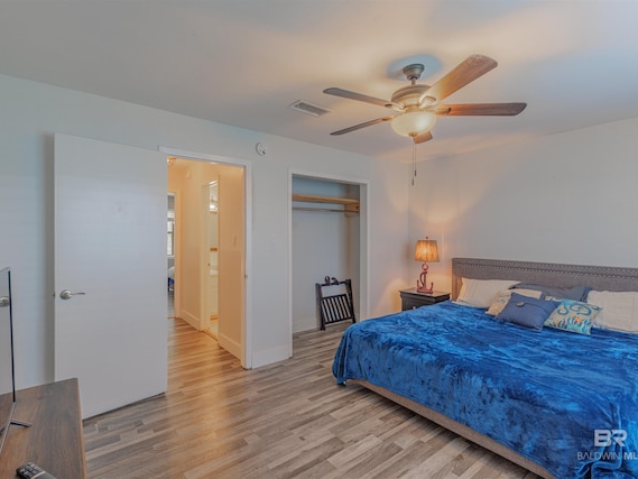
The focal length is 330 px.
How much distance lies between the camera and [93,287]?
2503 millimetres

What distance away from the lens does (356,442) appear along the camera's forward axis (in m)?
2.26

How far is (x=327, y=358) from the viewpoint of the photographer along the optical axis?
12.5 ft

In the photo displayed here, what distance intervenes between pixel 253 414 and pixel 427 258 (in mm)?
2925

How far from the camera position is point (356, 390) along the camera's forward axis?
3.01m

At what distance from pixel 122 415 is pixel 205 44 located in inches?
109

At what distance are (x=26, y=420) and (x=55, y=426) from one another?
0.51ft

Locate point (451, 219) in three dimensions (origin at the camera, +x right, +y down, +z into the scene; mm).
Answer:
(1843, -282, 4597)

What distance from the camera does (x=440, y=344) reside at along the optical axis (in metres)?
2.58

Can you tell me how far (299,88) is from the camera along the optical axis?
2.49 m

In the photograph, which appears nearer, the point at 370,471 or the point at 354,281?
the point at 370,471

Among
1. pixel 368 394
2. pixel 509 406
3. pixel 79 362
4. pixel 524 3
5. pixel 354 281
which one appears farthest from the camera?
pixel 354 281

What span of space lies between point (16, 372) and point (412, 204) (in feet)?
15.8

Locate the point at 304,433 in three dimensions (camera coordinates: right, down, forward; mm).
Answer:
(-107, 1396, 2342)

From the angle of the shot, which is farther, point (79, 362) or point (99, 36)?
point (79, 362)

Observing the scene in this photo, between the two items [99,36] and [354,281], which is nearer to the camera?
[99,36]

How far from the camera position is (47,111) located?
241cm

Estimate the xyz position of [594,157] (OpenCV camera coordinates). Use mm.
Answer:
(2796, -830, 3380)

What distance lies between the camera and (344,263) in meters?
5.38

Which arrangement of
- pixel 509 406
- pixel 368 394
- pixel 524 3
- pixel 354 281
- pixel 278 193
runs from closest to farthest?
pixel 524 3
pixel 509 406
pixel 368 394
pixel 278 193
pixel 354 281

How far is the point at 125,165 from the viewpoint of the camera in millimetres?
2652

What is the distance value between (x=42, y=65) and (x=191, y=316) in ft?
12.5

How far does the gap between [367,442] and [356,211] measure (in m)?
3.42
